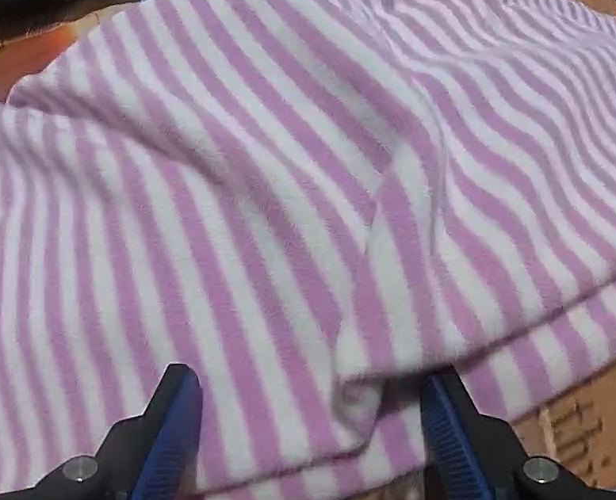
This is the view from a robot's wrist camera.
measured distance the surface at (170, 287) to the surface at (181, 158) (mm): 43
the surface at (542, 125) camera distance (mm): 156
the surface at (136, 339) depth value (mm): 130
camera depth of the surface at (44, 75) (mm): 181
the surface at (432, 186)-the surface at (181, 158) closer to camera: surface at (432, 186)
